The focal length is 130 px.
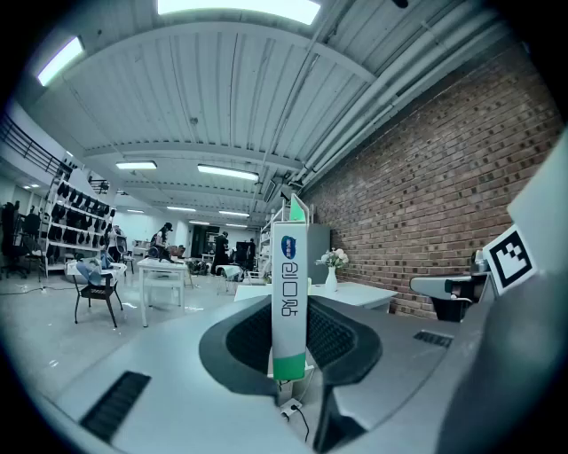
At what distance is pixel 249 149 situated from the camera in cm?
224.3

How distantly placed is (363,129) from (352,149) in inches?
16.07

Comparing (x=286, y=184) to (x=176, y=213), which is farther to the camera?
(x=176, y=213)

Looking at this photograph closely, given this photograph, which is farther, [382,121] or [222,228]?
[222,228]

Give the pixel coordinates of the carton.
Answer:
(289, 293)

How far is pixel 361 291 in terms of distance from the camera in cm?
100.3

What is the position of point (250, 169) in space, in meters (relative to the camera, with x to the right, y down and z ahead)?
(-0.807, -1.328, 2.849)

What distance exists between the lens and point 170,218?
13.131 feet

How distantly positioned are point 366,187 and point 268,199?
2.69 m

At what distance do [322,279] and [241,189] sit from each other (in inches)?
130.24

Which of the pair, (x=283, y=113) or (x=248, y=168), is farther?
(x=248, y=168)

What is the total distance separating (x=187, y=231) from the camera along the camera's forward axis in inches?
164.12

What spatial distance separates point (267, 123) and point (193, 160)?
192.3 centimetres

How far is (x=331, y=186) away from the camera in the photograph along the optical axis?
6.860 ft

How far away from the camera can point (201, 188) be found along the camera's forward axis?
355.5cm

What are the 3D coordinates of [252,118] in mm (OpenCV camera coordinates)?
(-490, -1599, 1597)

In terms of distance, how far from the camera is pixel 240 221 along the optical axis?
15.215 ft

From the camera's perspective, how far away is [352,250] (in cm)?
156.8
